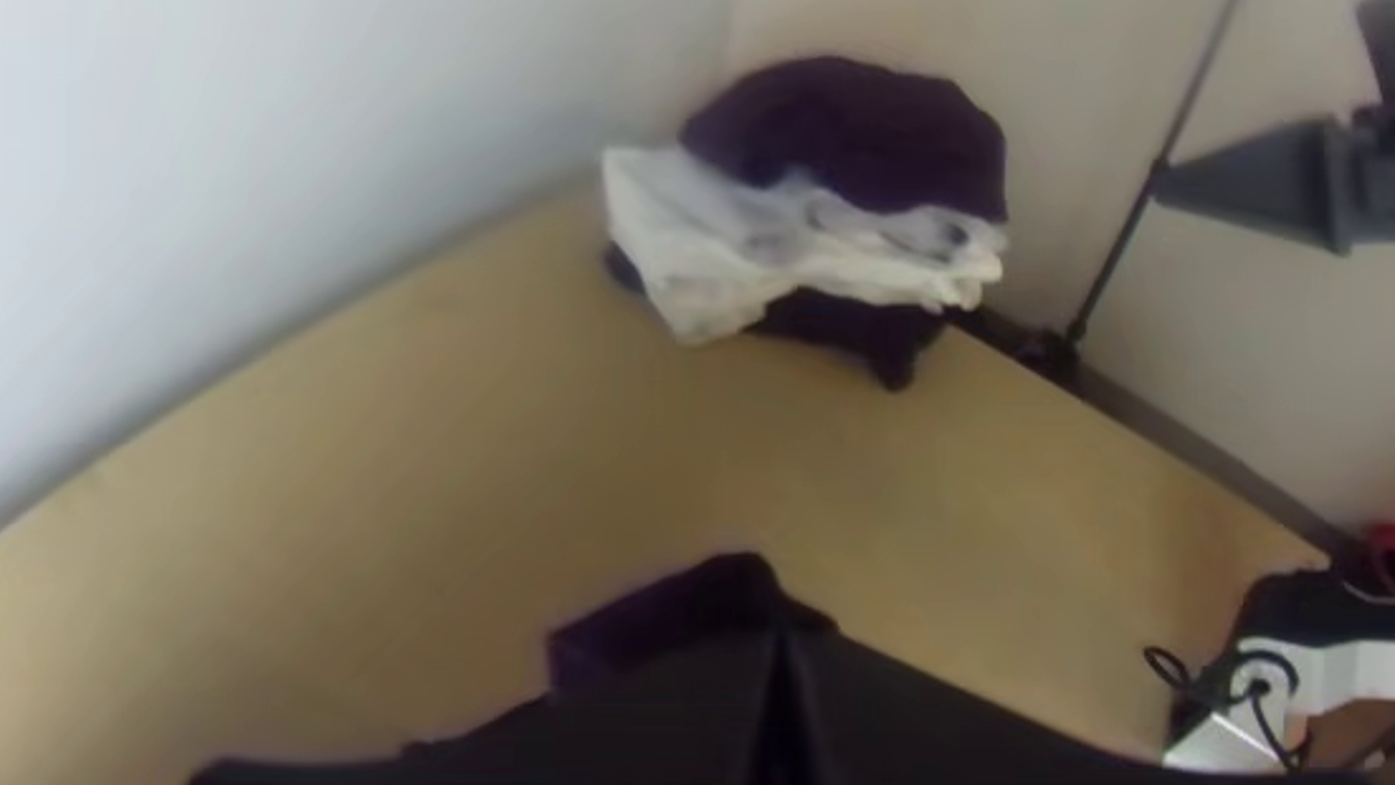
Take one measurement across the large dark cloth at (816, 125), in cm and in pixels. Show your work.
Actual span ≈ 22.1 cm
Endpoints: (709, 103), (1004, 165)
Apparent span = √((1004 - 709)² + (165 - 103)²) = 301 px
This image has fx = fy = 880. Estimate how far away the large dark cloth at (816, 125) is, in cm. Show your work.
Distance from the camera = focal length · actual span / apparent span = 880 · 22.1 / 301 = 64.6 cm
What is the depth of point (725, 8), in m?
1.019
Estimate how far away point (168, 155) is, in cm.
48.1
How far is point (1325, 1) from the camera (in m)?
1.254
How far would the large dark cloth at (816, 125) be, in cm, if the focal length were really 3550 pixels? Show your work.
Distance from the camera = focal length · actual span / apparent span = 3550 · 22.1 / 301 = 260.6 cm
